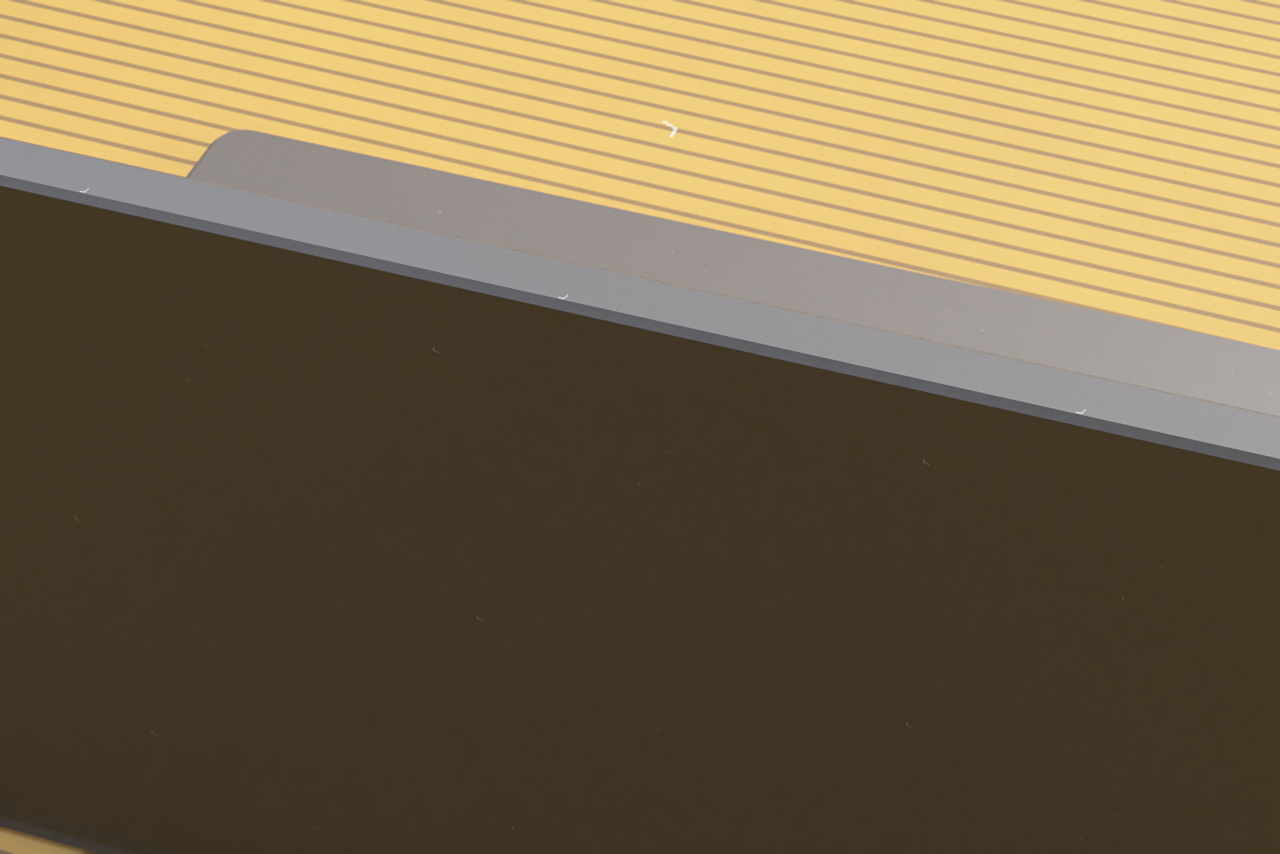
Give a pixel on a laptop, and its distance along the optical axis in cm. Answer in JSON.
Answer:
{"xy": [603, 534], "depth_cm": 40.6}

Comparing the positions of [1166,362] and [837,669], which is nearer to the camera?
[837,669]

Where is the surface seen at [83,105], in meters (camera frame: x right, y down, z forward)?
(-0.143, -0.083, 0.744)

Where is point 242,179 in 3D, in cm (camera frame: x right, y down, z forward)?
(-9.7, -6.0, 70.1)

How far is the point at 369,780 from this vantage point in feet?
1.616

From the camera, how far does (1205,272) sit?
704mm

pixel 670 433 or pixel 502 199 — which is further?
pixel 502 199

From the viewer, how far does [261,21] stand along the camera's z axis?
0.776 m

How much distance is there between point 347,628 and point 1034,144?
34.3 cm

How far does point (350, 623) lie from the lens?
1.476 feet

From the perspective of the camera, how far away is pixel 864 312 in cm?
67.0

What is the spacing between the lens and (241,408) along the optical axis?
1.342ft

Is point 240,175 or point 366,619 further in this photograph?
point 240,175

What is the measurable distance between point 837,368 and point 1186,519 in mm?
48

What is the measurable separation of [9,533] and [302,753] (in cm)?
6.6

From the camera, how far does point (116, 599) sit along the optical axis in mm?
468

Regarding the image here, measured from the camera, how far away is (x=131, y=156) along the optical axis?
2.387 ft
